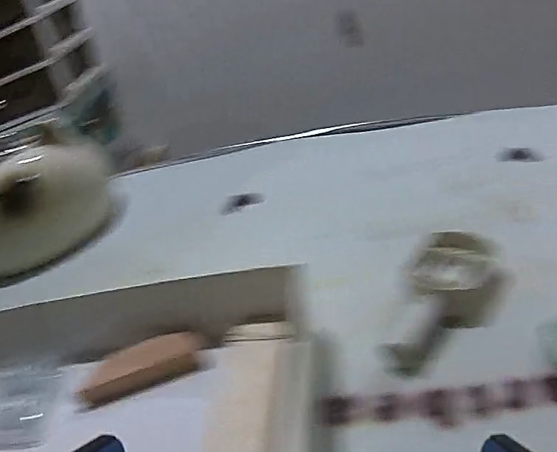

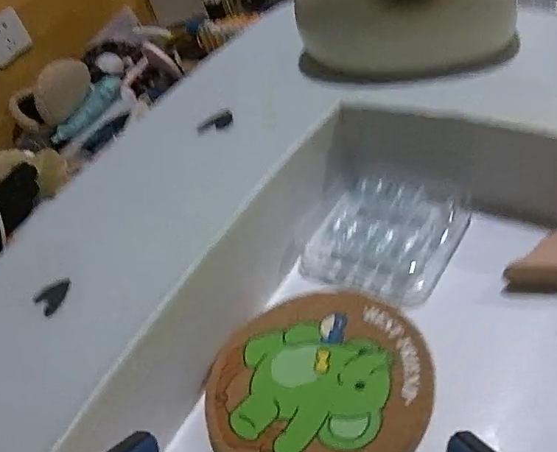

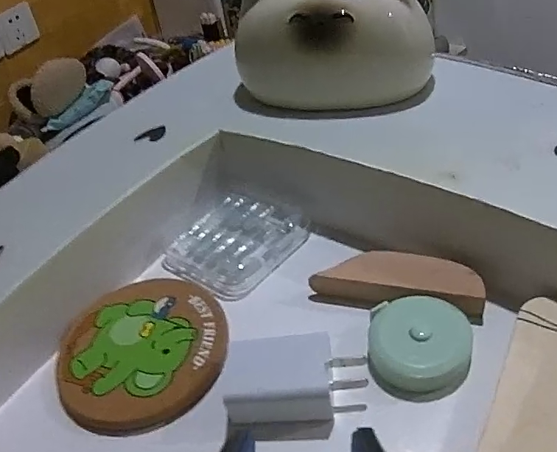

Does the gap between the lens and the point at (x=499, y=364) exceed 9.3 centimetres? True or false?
true
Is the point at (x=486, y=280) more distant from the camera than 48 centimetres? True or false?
false
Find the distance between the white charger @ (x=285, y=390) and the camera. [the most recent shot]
21.4 centimetres
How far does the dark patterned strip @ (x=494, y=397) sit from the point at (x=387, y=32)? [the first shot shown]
91.8 centimetres
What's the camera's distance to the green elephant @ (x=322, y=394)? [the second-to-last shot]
20.6 centimetres
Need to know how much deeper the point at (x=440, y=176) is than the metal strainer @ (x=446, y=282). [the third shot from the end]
13.2 centimetres
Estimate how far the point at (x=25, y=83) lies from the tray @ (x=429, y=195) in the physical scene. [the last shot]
91.1 centimetres
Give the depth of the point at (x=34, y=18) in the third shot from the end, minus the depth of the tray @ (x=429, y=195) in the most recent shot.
61.9 centimetres
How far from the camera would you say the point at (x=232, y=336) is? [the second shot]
24.0 centimetres
